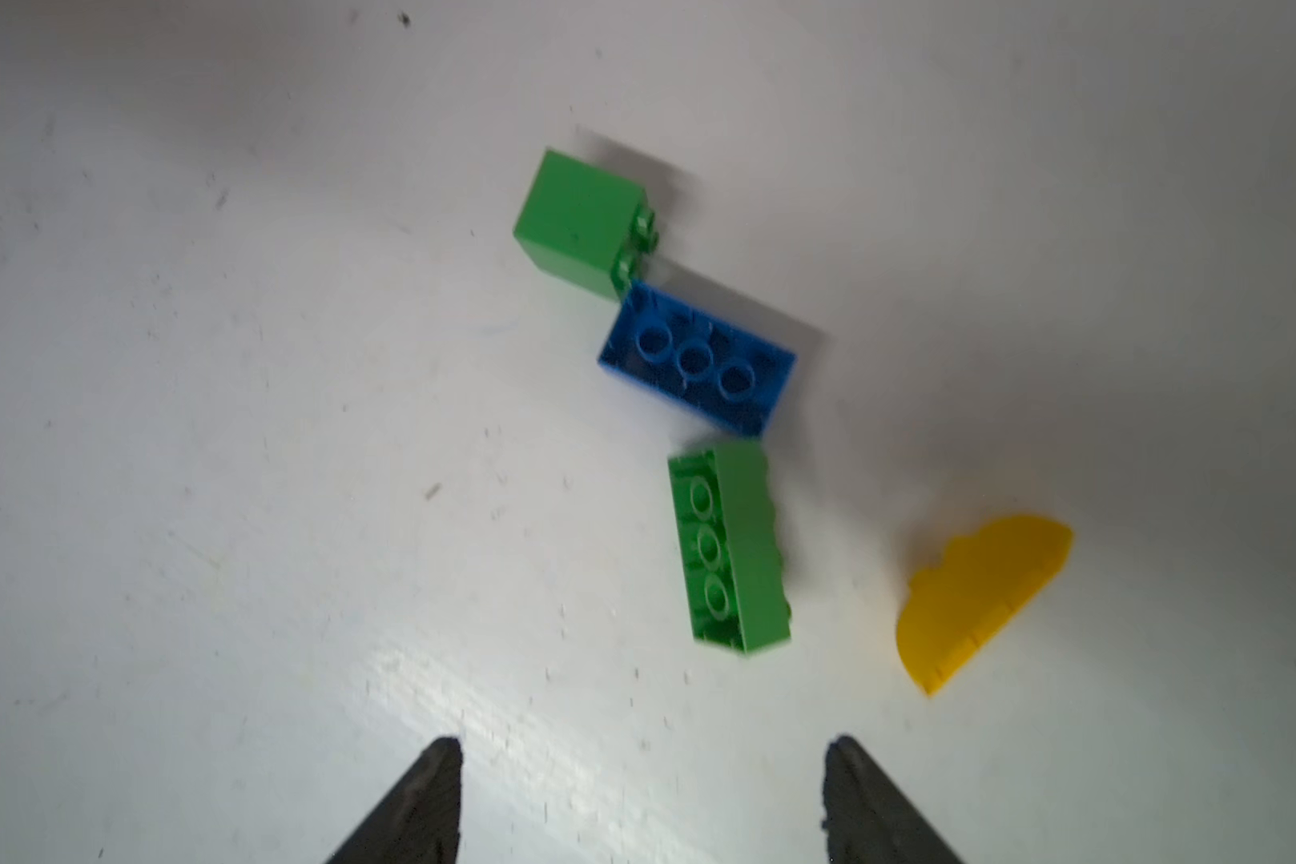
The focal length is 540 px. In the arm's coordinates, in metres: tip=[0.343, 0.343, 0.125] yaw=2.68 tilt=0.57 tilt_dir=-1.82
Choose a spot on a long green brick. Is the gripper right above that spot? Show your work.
Long green brick: at (731, 548)
Spot straight below the gripper: (685, 628)
Gap right in the image ≈ 0.017 m
Gap up in the image ≈ 0.031 m
Image right, in the arm's axes = (cos(yaw), sin(yaw)) = (cos(2.68), sin(2.68)) = (-0.895, 0.445)
Image up, in the arm's axes = (-sin(yaw), cos(yaw)) = (-0.445, -0.895)
Move = gap right × image right + gap up × image up = 0.017 × (-0.895, 0.445) + 0.031 × (-0.445, -0.895) = (-0.029, -0.020) m
New position = tip + move = (0.343, 0.343) + (-0.029, -0.020) = (0.314, 0.323) m
Distance to move = √((-0.029)² + (-0.020)²) = 0.035 m
Lined up (within 0.02 m)? 0.035 ≥ 0.02, so no
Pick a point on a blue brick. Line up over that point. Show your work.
Blue brick: at (697, 360)
Spot straight below the gripper: (685, 628)
Gap right in the image ≈ 0.006 m
Gap up in the image ≈ 0.092 m
Image right, in the arm's axes = (cos(yaw), sin(yaw)) = (cos(2.68), sin(2.68)) = (-0.895, 0.445)
Image up, in the arm's axes = (-sin(yaw), cos(yaw)) = (-0.445, -0.895)
Move = gap right × image right + gap up × image up = 0.006 × (-0.895, 0.445) + 0.092 × (-0.445, -0.895) = (-0.046, -0.080) m
New position = tip + move = (0.343, 0.343) + (-0.046, -0.080) = (0.297, 0.263) m
Distance to move = √((-0.046)² + (-0.080)²) = 0.092 m
Already lined up (within 0.02 m)? 0.092 ≥ 0.02, so no
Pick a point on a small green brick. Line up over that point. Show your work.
Small green brick: at (584, 219)
Spot straight below the gripper: (685, 628)
Gap right in the image ≈ -0.032 m
Gap up in the image ≈ 0.137 m
Image right, in the arm's axes = (cos(yaw), sin(yaw)) = (cos(2.68), sin(2.68)) = (-0.895, 0.445)
Image up, in the arm's axes = (-sin(yaw), cos(yaw)) = (-0.445, -0.895)
Move = gap right × image right + gap up × image up = -0.032 × (-0.895, 0.445) + 0.137 × (-0.445, -0.895) = (-0.032, -0.137) m
New position = tip + move = (0.343, 0.343) + (-0.032, -0.137) = (0.311, 0.206) m
Distance to move = √((-0.032)² + (-0.137)²) = 0.141 m
Already lined up (within 0.02 m)? 0.141 ≥ 0.02, so no
